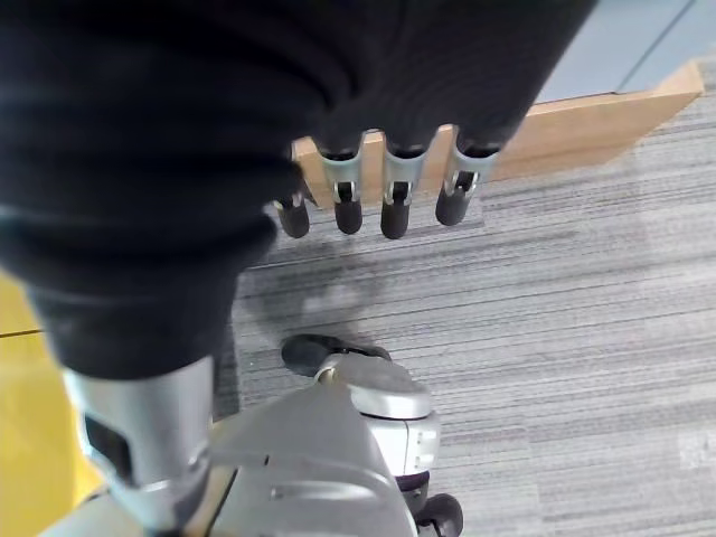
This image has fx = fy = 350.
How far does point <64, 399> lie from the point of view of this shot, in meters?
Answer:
Depth: 0.424 m.
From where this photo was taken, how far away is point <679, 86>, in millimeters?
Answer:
I'd say 401 mm.
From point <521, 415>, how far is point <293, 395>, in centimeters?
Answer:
The distance is about 49.9 cm.
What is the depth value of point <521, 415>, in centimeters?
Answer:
It's 58.8 cm away.
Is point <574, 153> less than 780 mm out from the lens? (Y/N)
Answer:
Y
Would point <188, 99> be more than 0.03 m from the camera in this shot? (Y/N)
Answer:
Y
